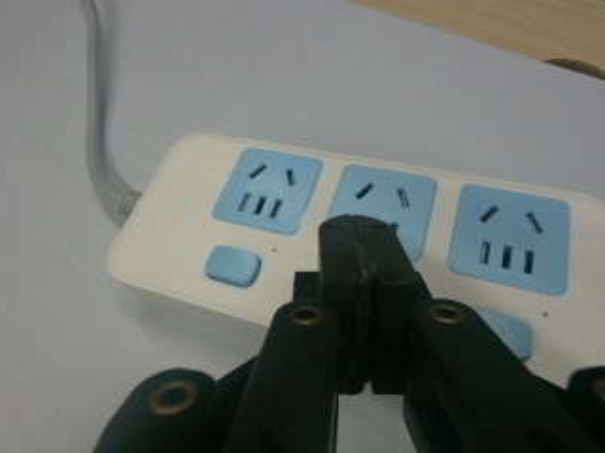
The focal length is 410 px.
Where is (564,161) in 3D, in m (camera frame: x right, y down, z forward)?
(0.113, -0.028, 0.173)

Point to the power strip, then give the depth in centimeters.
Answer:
[171,255], 14.6 centimeters

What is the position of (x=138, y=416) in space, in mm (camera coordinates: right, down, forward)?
(-21, 25, 54)

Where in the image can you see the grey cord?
(97, 123)

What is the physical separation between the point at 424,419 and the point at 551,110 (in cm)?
17.6

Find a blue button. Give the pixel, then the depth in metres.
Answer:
(229,265), 0.138 metres

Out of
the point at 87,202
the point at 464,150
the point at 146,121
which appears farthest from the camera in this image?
the point at 146,121

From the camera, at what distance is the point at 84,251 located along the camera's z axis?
0.19 meters

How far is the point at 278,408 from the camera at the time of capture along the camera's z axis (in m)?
0.05

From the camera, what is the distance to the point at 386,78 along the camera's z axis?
21.6 centimetres

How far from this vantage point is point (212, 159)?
166mm

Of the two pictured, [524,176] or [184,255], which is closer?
[184,255]

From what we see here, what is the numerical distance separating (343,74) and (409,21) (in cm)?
5.6

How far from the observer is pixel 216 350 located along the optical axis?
0.16 metres

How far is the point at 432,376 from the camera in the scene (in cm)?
6.3

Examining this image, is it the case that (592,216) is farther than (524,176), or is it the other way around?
(524,176)

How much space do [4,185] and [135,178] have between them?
0.08 m

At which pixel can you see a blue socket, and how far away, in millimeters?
[269,189], 153 millimeters

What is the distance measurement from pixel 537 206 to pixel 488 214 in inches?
0.63

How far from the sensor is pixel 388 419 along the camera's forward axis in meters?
0.13

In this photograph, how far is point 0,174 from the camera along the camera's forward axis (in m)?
0.23
